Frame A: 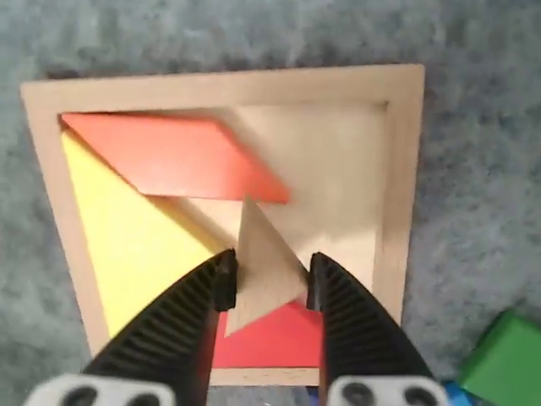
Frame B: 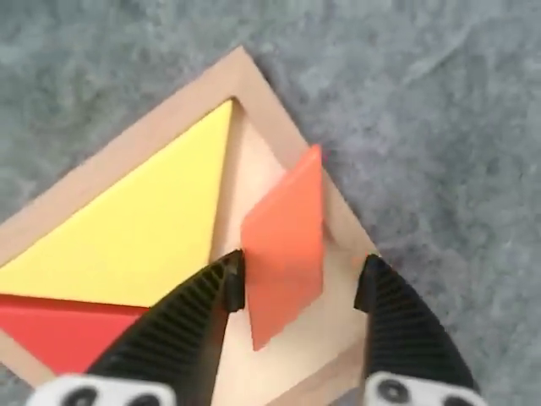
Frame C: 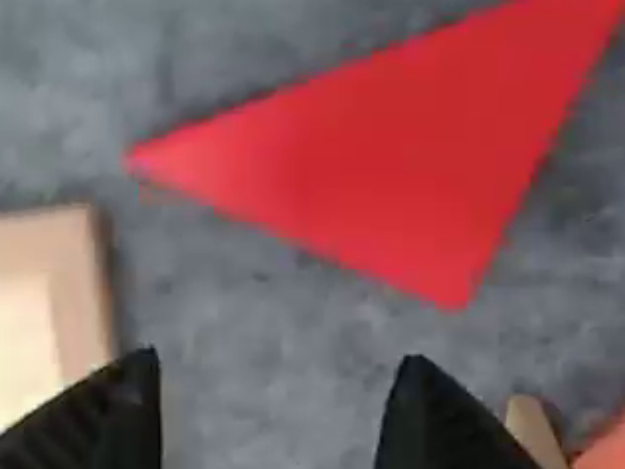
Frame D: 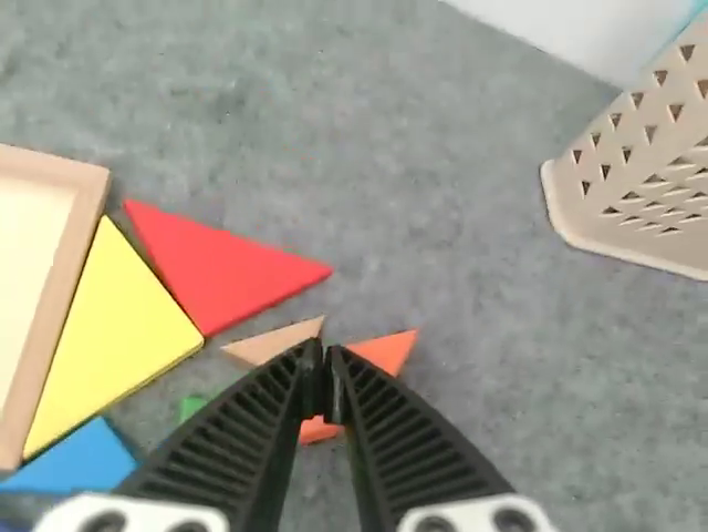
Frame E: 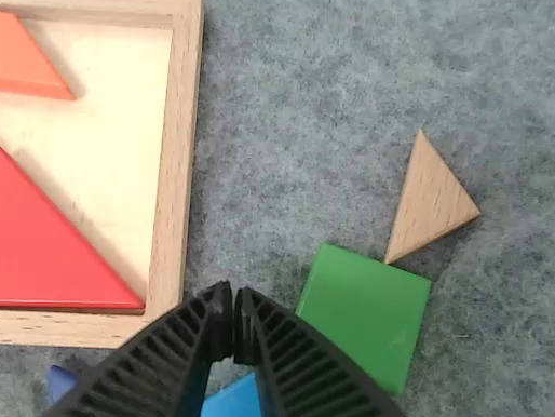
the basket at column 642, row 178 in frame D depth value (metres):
0.255
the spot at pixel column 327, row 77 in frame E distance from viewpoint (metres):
0.180
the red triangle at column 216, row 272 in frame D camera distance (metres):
0.220
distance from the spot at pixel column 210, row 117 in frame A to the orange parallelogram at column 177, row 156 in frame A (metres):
0.017
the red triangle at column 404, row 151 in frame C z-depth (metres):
0.166
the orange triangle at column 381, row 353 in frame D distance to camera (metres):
0.222
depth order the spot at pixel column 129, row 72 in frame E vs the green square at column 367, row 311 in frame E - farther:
spot at pixel column 129, row 72 in frame E
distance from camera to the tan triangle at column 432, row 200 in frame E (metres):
0.163
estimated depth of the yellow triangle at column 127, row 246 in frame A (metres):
0.144
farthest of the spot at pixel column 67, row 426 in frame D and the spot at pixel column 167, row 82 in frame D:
spot at pixel column 167, row 82 in frame D
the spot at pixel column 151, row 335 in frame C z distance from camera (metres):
0.175
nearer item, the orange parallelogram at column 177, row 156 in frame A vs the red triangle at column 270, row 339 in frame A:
orange parallelogram
